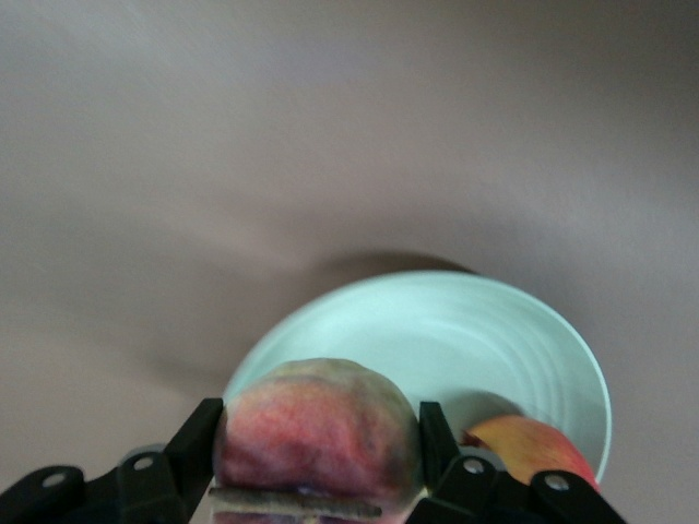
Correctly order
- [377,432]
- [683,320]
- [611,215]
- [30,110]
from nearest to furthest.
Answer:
[377,432] → [30,110] → [611,215] → [683,320]

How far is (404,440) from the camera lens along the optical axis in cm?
13.3

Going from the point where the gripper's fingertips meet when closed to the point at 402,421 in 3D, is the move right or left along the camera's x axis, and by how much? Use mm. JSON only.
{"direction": "right", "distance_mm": 27}

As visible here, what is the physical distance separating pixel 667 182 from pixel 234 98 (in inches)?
9.23

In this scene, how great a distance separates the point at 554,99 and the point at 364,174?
0.341 feet

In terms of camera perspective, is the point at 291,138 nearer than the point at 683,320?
Yes

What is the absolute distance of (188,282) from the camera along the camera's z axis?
22.4cm

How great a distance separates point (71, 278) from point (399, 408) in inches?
7.29

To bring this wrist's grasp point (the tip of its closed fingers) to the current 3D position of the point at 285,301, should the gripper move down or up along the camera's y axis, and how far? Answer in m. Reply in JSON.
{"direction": "up", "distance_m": 0.039}

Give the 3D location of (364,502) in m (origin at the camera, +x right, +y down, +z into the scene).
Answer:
(0.003, 0.069, 0.121)

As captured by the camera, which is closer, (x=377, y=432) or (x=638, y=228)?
(x=377, y=432)

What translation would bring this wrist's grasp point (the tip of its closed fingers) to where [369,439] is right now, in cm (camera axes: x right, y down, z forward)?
(1.6, -0.7, -3.8)

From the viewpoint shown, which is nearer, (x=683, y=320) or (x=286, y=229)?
(x=286, y=229)

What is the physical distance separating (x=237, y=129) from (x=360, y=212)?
0.073 metres

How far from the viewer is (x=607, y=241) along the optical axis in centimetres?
23.6

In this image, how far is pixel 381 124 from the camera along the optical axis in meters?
0.210

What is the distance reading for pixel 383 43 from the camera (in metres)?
0.200

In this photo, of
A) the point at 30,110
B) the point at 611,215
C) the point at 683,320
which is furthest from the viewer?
the point at 683,320

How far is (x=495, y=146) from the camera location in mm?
217

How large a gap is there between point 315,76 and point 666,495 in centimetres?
35.3

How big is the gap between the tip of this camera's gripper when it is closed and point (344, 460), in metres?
0.042

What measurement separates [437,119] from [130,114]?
0.149 m

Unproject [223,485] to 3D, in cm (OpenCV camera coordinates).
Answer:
(-3.9, 6.7, 12.7)

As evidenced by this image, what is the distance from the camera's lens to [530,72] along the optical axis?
0.209 metres

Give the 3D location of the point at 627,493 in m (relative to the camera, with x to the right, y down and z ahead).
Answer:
(0.188, 0.158, 0.287)

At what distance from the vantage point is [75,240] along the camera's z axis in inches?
8.43

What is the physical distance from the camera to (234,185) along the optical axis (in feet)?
0.697
